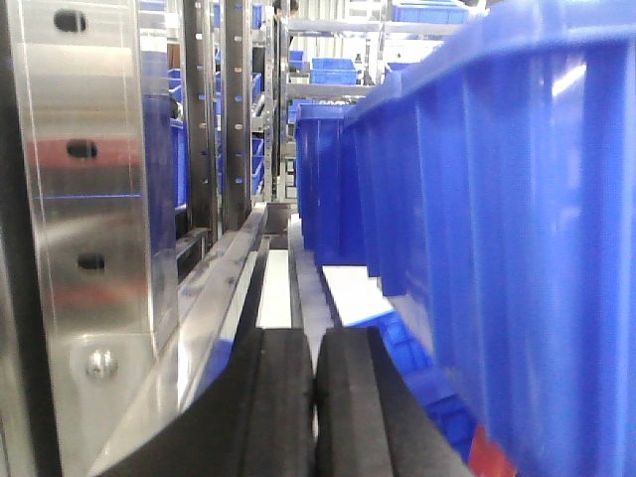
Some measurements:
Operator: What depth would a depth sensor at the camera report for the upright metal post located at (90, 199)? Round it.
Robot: 0.22 m.
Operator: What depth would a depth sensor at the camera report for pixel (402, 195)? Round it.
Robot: 0.33 m.
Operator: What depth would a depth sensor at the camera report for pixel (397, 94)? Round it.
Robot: 0.28 m.
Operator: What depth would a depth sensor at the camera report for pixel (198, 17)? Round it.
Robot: 0.83 m.
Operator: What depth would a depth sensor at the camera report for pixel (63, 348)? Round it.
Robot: 0.24 m.
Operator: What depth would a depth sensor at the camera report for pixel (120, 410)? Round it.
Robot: 0.24 m.
